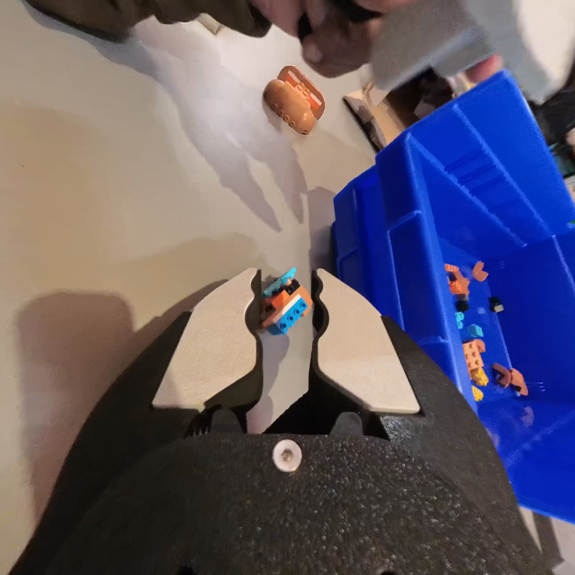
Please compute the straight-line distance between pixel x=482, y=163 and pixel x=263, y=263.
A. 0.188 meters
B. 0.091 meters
A. 0.188 meters
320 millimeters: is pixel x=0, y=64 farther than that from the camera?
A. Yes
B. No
B. No
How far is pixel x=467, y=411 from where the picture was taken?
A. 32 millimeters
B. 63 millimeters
B. 63 millimeters
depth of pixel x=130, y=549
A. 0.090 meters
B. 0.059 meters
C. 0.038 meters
C. 0.038 meters
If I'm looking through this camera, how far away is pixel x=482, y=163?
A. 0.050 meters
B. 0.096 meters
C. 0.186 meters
C. 0.186 meters
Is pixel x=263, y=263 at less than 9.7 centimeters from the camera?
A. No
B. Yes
A. No
